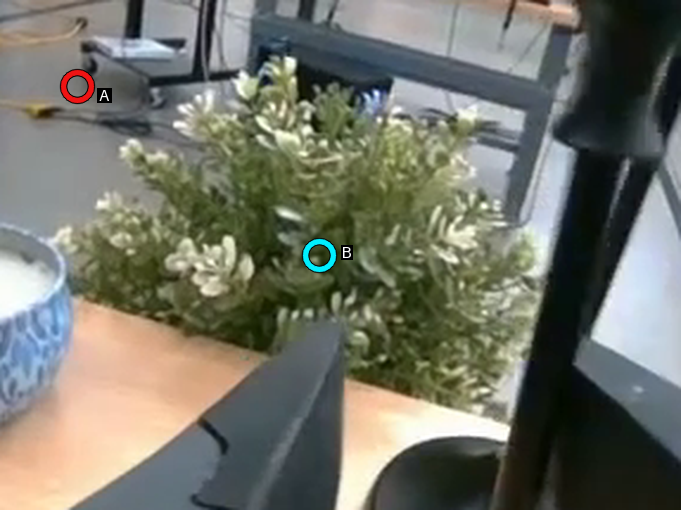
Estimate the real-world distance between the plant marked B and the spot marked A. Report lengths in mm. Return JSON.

{"result_mm": 3430}

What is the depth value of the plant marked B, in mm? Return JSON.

{"result_mm": 259}

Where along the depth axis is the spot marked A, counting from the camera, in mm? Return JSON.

{"result_mm": 3406}

